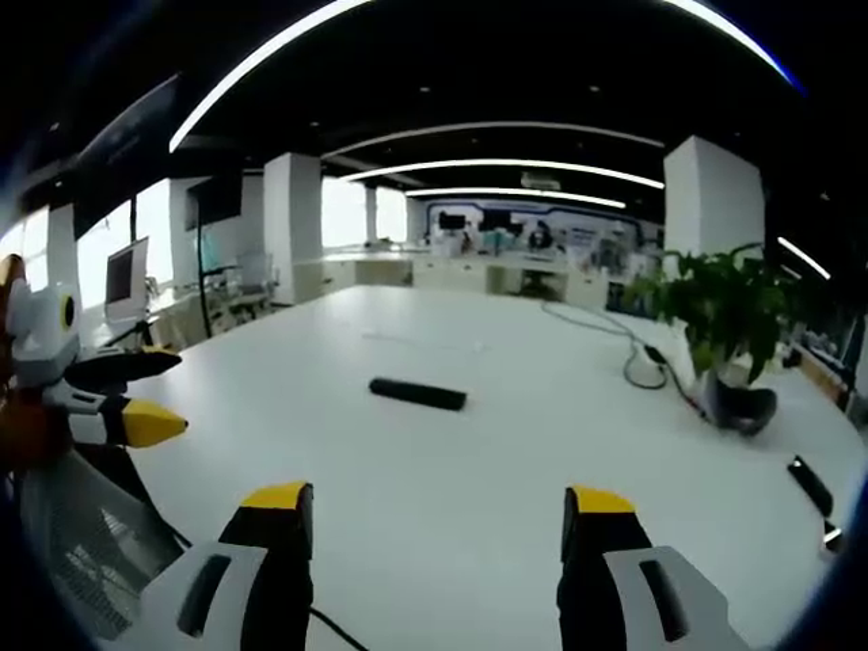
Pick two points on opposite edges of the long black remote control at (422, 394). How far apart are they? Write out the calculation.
Real span ≈ 14.9 cm
Opposite edges: (369, 384), (464, 403)
Apparent span = √((464 − 369)² + (403 − 384)²) = 97 px
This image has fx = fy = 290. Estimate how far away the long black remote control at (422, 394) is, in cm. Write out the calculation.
Distance = focal length × real span ÷ apparent span = 290 × 14.9 ÷ 97 = 44.5 cm
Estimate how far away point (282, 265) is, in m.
3.604
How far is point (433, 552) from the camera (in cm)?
19.6
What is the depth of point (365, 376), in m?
0.485
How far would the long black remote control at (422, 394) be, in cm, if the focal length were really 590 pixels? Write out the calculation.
Distance = focal length × real span ÷ apparent span = 590 × 14.9 ÷ 97 = 90.6 cm
